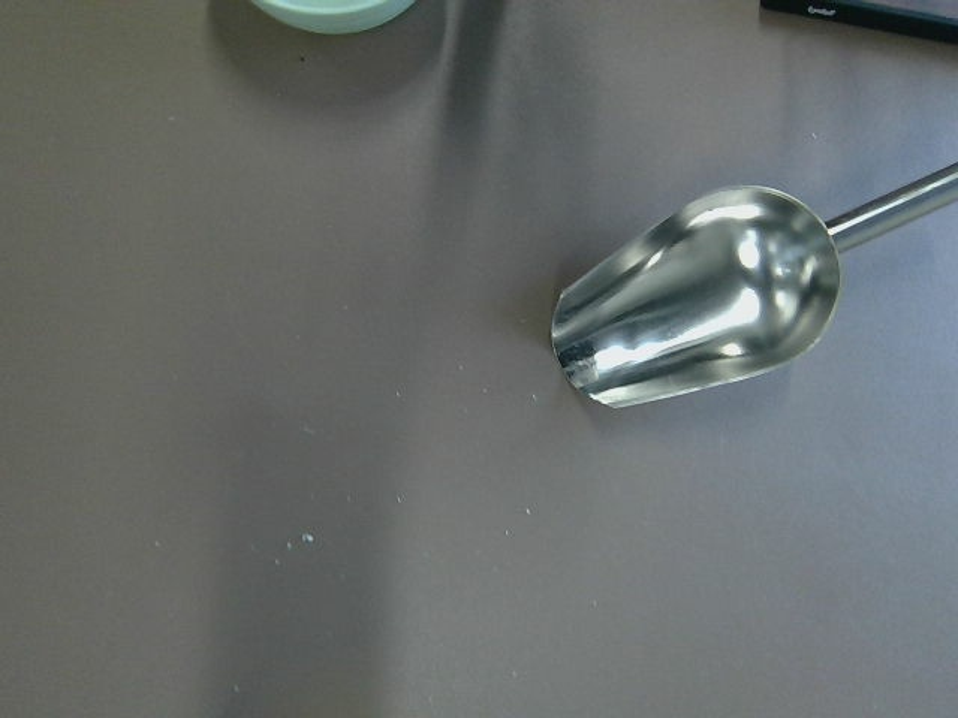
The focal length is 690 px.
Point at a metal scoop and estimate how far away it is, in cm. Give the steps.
Pixel: (723, 292)
Edges: (722, 191), (801, 350)
Size in pixels = sqrt((801 - 722)^2 + (350 - 191)^2) = 178 px
True size ≈ 9.2 cm
Depth = focal length * true size / size in pixels = 690 * 9.2 / 178 = 35.7 cm
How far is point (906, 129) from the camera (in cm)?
40.6
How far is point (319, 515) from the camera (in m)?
0.372
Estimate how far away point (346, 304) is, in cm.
38.3
